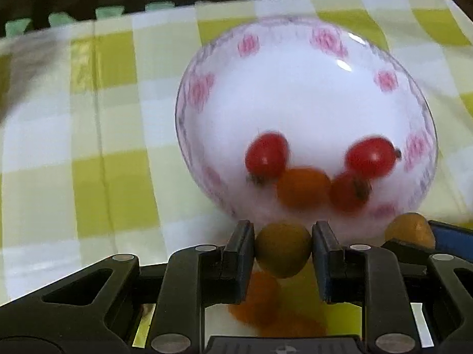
Tell me the distance between the orange fruit at (x=301, y=188) and the small yellow-brown round fruit at (x=282, y=243). In cm, please. Format: JSON -> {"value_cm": 8.3}
The orange fruit at (x=301, y=188) less wide than 2 centimeters? Format: JSON -> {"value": false}
Compute the depth of the orange fruit at (x=301, y=188) in camera coordinates. In cm, please. Format: JSON -> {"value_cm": 22.4}
